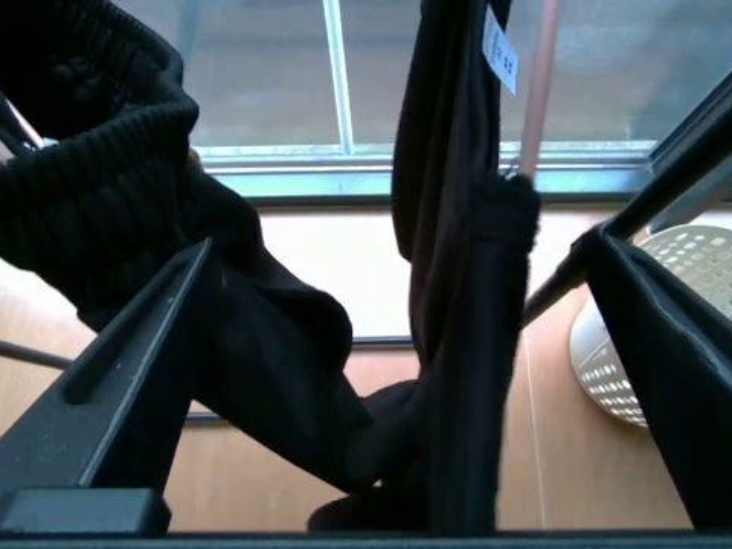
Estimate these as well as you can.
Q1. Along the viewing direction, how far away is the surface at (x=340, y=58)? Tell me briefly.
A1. Roughly 1016 millimeters.

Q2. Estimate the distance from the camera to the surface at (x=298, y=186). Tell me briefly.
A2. 1285 millimeters, roughly.

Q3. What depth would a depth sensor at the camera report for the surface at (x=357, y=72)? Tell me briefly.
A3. Approximately 1047 millimeters.

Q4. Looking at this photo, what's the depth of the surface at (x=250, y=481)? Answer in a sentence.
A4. It's about 1072 millimeters away.

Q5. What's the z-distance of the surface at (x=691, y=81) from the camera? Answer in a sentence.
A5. The depth is 1023 millimeters.

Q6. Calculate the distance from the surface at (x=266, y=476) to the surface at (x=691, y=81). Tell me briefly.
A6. approx 1245 millimeters

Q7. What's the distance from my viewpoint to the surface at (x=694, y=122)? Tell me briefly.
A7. Looks like 1095 millimeters.

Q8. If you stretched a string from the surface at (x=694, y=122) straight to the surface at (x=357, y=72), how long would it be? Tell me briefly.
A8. About 769 millimeters.

